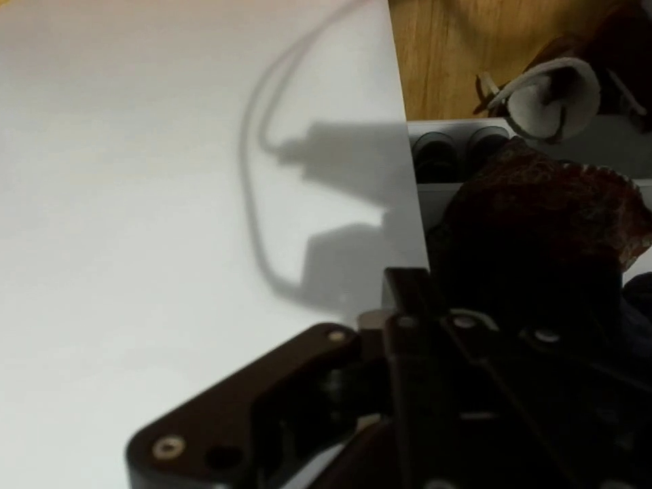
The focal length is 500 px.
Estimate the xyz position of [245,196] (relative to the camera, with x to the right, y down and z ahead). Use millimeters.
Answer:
(-70, -42, 432)

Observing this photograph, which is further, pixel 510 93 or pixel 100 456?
pixel 510 93

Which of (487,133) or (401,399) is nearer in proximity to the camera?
(401,399)

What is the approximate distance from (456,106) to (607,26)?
12.05 inches

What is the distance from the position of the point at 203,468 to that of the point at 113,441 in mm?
250

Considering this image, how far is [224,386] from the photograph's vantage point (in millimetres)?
101

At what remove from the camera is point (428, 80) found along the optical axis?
1.081 meters

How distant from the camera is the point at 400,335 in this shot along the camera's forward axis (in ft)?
0.395

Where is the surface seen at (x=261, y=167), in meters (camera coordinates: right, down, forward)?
(-0.060, -0.072, 0.462)

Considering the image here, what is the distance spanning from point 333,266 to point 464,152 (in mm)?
634

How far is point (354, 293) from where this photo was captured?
0.351 meters

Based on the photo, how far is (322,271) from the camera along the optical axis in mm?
366

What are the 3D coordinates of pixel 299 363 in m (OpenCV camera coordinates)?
(-0.006, 0.026, 0.108)

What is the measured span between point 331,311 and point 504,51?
0.904 meters

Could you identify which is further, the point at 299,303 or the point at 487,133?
the point at 487,133

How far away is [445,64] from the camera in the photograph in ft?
3.478

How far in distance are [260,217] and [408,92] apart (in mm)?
791

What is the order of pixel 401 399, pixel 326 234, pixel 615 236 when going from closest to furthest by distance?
pixel 401 399 → pixel 326 234 → pixel 615 236

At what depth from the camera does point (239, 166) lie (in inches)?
18.37

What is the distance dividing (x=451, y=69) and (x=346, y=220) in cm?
79.2

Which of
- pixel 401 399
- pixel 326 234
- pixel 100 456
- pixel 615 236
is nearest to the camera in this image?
pixel 401 399

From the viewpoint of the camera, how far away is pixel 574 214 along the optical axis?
2.374ft

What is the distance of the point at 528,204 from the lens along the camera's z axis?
0.739m
